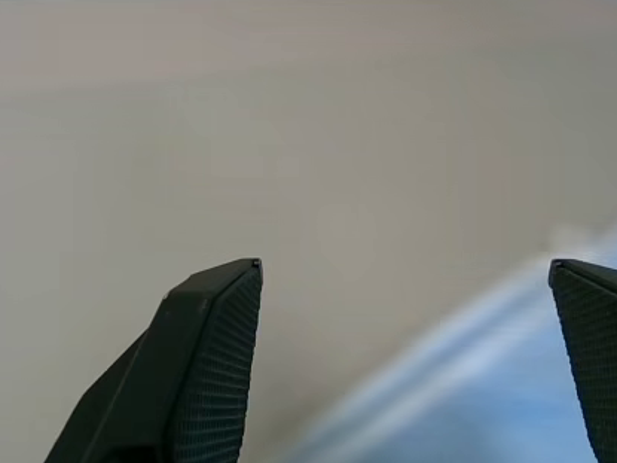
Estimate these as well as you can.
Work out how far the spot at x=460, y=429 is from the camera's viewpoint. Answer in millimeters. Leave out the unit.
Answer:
187
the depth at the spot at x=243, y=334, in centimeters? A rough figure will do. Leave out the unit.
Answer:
9
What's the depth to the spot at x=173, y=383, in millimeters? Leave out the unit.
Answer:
66
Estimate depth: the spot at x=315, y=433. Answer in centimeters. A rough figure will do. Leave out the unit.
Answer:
18
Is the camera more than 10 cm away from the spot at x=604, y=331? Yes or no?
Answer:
No
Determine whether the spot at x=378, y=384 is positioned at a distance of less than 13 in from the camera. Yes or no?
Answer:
Yes
